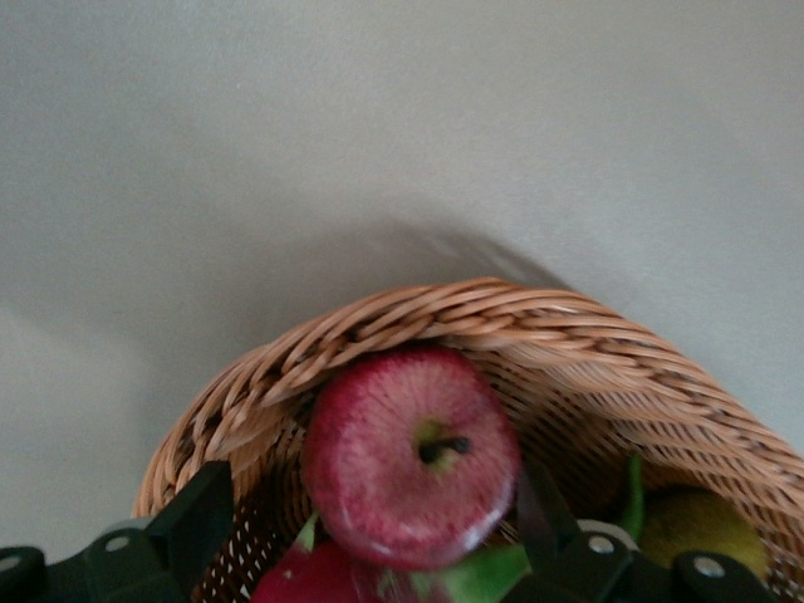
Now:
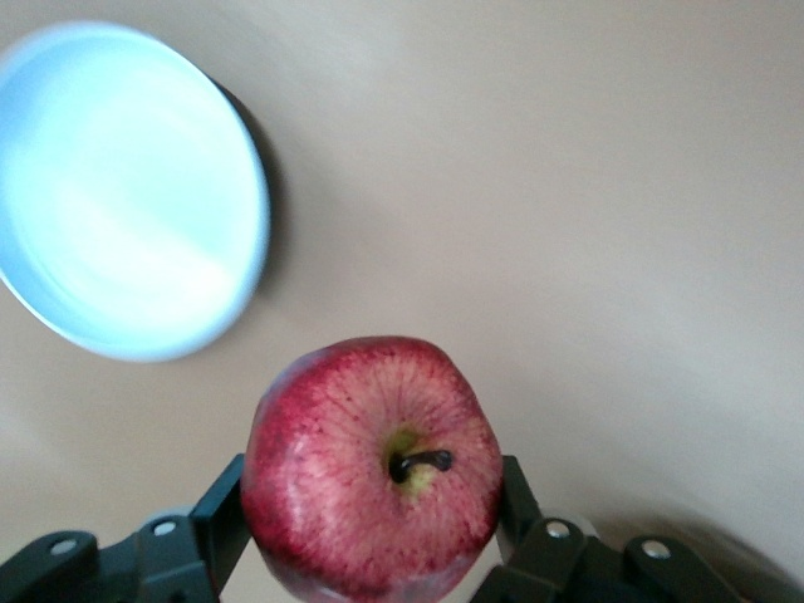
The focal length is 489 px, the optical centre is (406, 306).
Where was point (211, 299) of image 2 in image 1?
out of view
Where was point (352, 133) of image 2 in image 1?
out of view
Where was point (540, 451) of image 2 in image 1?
[200, 118]
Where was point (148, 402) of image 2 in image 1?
out of view
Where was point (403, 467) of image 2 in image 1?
moved
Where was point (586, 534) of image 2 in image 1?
on the gripper
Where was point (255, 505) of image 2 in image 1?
on the gripper
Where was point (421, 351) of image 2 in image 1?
moved
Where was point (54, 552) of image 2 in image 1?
on the gripper
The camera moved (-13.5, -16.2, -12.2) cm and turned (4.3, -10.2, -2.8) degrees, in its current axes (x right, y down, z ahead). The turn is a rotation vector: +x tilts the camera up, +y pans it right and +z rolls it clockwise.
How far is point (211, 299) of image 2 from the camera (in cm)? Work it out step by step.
In image 1: out of view, so can't triangulate
Estimated depth ≈ 32.2 cm
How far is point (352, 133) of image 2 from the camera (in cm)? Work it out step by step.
In image 1: out of view, so can't triangulate
Estimated depth ≈ 30.0 cm
